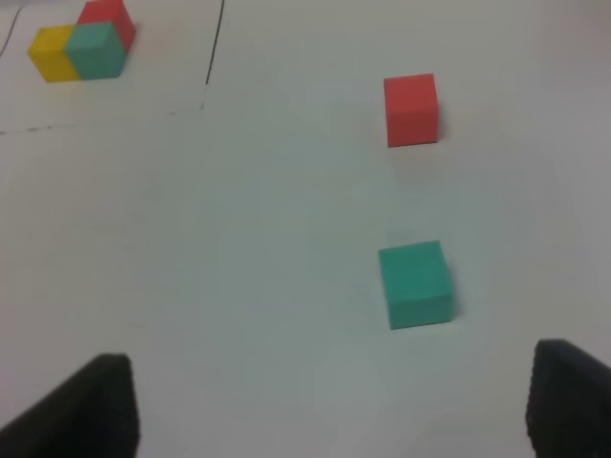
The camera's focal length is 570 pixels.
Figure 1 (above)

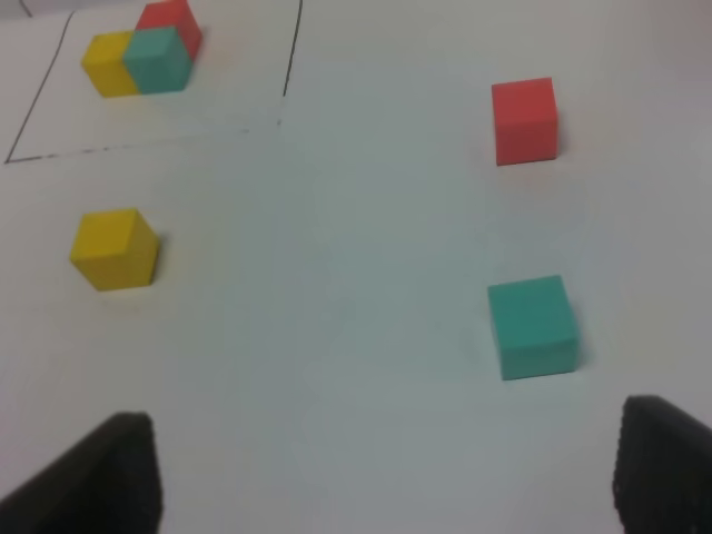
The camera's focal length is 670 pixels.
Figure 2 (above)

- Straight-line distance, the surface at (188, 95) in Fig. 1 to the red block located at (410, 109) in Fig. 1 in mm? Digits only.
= 234
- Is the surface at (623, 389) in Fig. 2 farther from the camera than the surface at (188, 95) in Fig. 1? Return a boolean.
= false
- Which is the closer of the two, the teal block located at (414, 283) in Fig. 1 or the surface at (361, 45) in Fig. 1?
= teal block located at (414, 283) in Fig. 1
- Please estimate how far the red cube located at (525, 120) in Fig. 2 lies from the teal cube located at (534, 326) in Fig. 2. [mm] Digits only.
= 156
